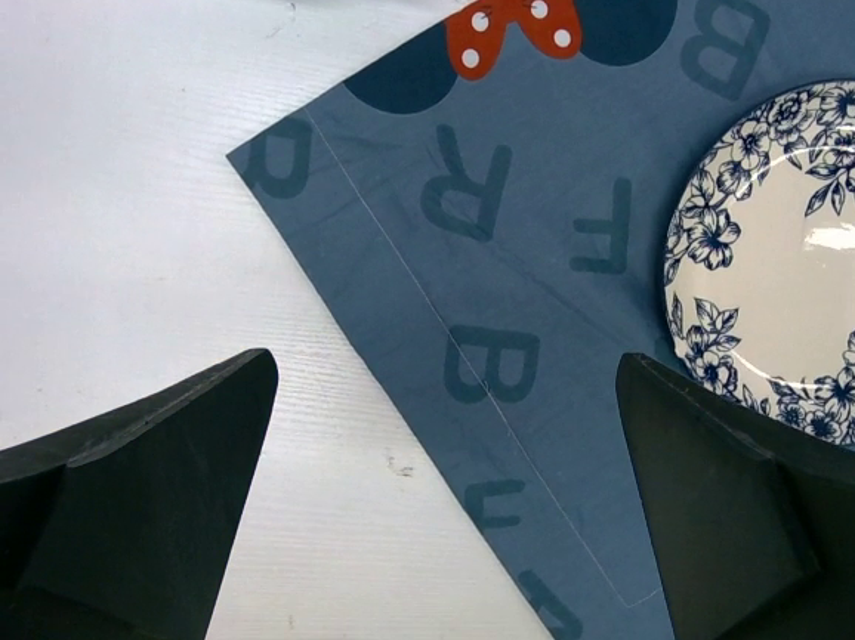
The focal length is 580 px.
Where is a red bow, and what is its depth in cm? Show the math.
Pixel: (537, 2)
Endpoints: (447, 37), (572, 7)
Size in the image = √((572 − 447)² + (37 − 7)²) = 129 px
Physical size ≈ 7.3 cm
Depth = focal length × physical size ÷ size in the image = 580 × 7.3 ÷ 129 = 32.8 cm
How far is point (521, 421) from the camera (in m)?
0.347
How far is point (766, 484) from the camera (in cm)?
7.6
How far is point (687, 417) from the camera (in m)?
0.102
